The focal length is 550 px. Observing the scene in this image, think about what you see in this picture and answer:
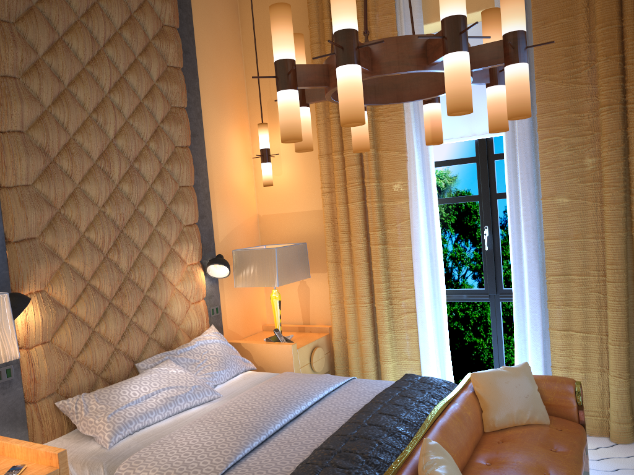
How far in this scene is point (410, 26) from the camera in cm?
408

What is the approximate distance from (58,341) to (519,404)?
2.60m

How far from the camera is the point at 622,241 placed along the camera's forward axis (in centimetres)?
344

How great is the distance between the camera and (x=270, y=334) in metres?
4.81

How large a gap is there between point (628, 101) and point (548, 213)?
82 centimetres

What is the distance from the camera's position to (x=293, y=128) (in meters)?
2.16

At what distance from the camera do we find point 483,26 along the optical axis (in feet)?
7.96

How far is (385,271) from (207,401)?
5.56 feet

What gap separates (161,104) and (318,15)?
147 centimetres

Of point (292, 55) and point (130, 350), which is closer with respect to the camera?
point (292, 55)

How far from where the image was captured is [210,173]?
447cm

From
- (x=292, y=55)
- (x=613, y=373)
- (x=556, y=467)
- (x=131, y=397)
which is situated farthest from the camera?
(x=613, y=373)

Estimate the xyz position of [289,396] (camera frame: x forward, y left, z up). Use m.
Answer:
(3.19, 0.16, -0.86)

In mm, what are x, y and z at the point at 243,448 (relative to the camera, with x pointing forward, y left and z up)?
(2607, 351, -949)

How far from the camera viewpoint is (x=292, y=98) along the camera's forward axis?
7.07 ft

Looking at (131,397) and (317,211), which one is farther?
(317,211)

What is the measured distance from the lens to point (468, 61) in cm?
184

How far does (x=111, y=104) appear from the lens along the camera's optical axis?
11.5ft

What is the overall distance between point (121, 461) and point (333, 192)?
8.42ft

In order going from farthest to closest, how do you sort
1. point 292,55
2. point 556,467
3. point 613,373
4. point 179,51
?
point 179,51
point 613,373
point 556,467
point 292,55

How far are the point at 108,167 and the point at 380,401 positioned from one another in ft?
7.21

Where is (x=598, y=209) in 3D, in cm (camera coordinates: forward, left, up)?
(356, -182, 26)

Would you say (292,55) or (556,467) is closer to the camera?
(292,55)
